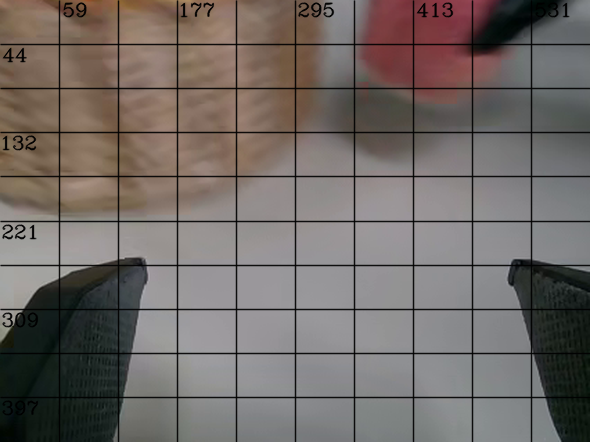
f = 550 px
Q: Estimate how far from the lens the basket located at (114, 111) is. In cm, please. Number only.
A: 21.2
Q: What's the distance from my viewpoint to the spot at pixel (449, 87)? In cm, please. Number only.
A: 22.7
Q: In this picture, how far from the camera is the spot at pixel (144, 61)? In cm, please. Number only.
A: 20.4
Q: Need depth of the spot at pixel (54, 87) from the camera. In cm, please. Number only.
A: 20.2
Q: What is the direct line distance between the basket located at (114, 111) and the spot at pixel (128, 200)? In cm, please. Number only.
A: 4.3
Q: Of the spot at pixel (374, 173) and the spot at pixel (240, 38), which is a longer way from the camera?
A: spot at pixel (374, 173)
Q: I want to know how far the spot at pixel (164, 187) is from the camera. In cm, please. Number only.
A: 24.1
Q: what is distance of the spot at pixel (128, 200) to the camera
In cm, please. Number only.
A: 23.8
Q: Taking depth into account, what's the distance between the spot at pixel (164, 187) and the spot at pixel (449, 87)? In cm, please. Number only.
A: 12.8
